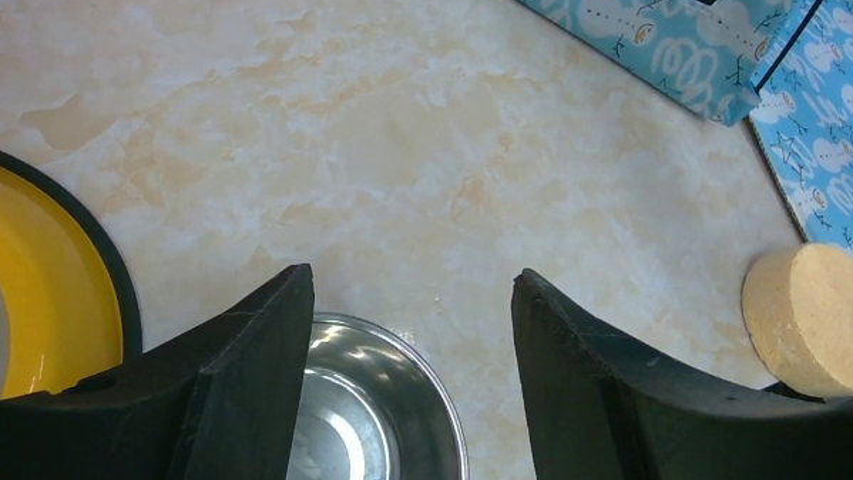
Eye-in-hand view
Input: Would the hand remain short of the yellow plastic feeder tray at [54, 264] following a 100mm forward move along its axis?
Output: no
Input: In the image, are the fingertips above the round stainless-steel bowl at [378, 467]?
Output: yes
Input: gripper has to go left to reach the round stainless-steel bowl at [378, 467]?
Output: yes
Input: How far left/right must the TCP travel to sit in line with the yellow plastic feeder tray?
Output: 148mm left
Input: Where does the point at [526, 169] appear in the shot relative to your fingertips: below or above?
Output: above
